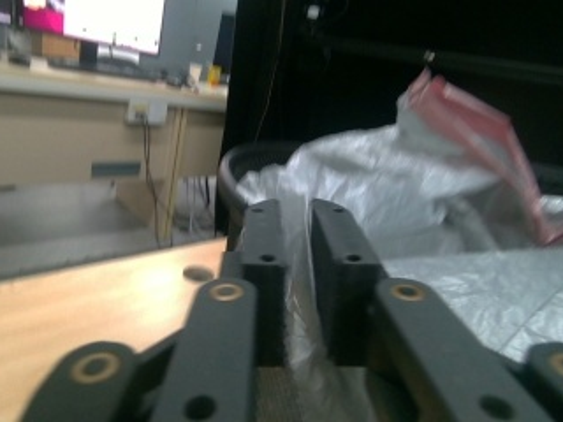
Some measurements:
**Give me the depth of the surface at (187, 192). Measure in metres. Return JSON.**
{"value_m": 2.34}

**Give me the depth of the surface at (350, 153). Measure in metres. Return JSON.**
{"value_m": 0.19}

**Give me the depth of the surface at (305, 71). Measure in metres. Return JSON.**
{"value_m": 1.53}

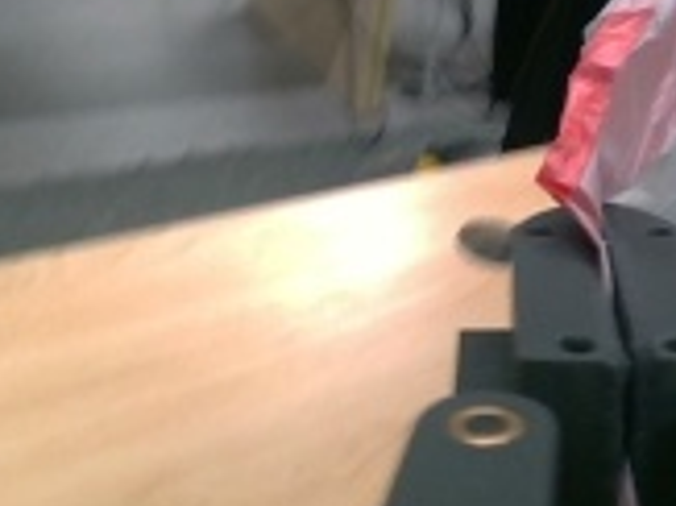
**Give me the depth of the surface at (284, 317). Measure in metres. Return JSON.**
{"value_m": 0.49}

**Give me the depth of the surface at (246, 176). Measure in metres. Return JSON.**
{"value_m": 1.68}

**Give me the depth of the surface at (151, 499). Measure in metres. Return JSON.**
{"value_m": 0.39}

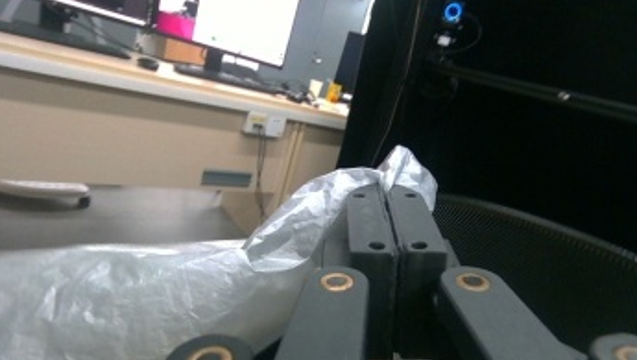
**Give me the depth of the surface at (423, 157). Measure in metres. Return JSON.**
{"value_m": 1.61}

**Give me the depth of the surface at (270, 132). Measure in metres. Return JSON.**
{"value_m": 1.68}

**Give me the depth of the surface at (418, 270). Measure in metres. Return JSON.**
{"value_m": 0.08}

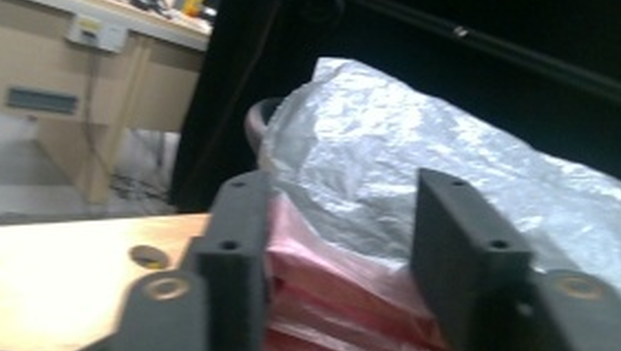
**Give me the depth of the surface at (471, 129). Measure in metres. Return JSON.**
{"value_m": 0.19}

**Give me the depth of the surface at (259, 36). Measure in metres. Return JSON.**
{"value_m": 1.49}

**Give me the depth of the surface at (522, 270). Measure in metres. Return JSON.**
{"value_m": 0.08}

